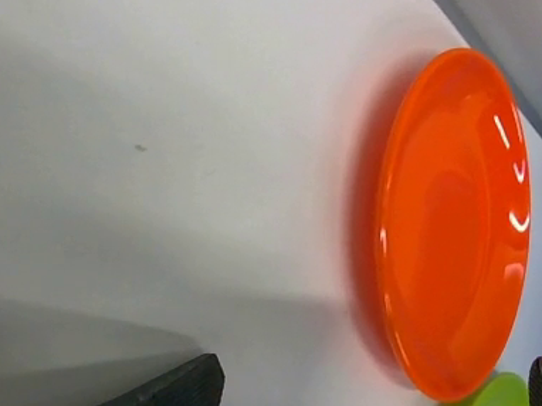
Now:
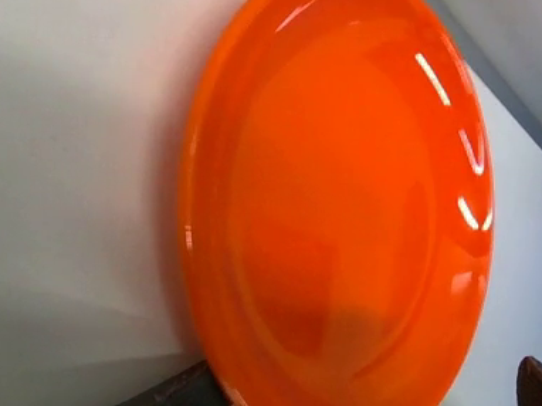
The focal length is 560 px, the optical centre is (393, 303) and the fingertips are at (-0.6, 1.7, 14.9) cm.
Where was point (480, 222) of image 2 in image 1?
[522, 225]
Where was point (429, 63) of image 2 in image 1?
[500, 120]
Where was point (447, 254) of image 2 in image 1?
[501, 252]
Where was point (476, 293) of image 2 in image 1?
[518, 277]
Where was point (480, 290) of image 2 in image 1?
[521, 275]
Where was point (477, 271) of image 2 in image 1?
[519, 261]
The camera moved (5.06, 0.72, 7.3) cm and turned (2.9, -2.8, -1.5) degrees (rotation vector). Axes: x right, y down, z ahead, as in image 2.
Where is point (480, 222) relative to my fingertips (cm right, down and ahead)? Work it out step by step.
Match in image 1: (522, 225)
Lens distortion: small
Corrected for the turn = (522, 225) rotated by (-2.9, 2.8, 1.5) degrees = (552, 257)
Disparity in x = 552 - 480 = 72 px
Pixels from centre = 552 - 393 = 159 px
Depth = (focal length * move right - pixels from centre * move ahead) / disparity = (560 * 5.06 - 159 * 7.3) / 72 = (2833.6 - 1160.7) / 72 = 1672.9 / 72 = 23.2 cm
Right of the camera = (x - centre x) * depth / focal length = (480 - 393) * 23.2 / 560 = 3.6 cm
Down from the camera = (y - centre y) * depth / focal length = (222 - 303) * 23.2 / 560 = -3.4 cm
Offset = (right, down, depth) - fingertips = (3.6, -3.4, 23.2) - (-0.6, 1.7, 14.9) = (4.2, -5.1, 8.3) cm
Is that point where the fingertips would close? no
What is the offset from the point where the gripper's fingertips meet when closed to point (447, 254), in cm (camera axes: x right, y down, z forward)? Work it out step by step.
Match in image 1: (501, 252)
Lens distortion: small
Corrected for the turn = (501, 252) rotated by (-2.9, 2.8, 1.5) degrees = (530, 283)
Disparity in x = 530 - 447 = 83 px
Pixels from centre = 530 - 393 = 137 px
Depth = (focal length * move right - pixels from centre * move ahead) / disparity = (560 * 5.06 - 137 * 7.3) / 83 = (2833.6 - 1000.1) / 83 = 1833.5 / 83 = 22.1 cm
Right of the camera = (x - centre x) * depth / focal length = (447 - 393) * 22.1 / 560 = 2.1 cm
Down from the camera = (y - centre y) * depth / focal length = (254 - 303) * 22.1 / 560 = -1.9 cm
Offset = (right, down, depth) - fingertips = (2.1, -1.9, 22.1) - (-0.6, 1.7, 14.9) = (2.7, -3.6, 7.2) cm
Is that point where the fingertips would close? no
